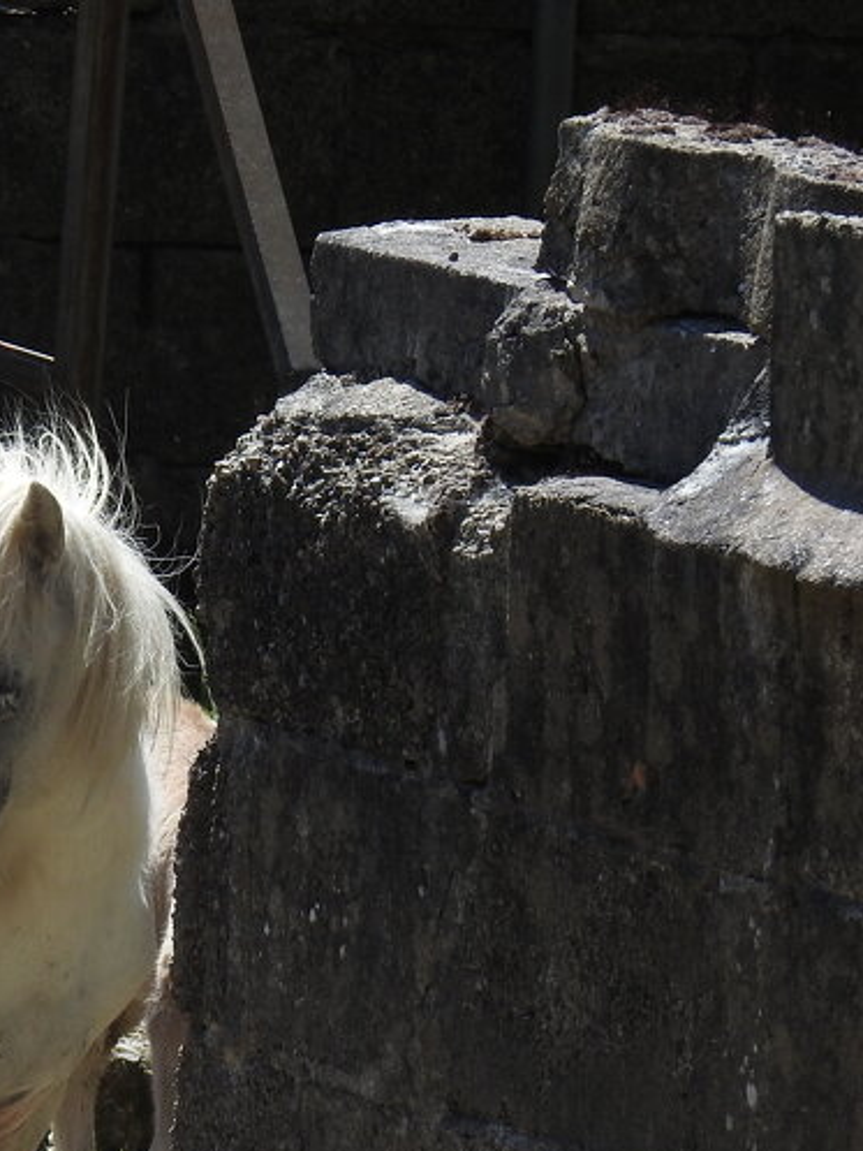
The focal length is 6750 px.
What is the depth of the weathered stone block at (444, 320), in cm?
748.4
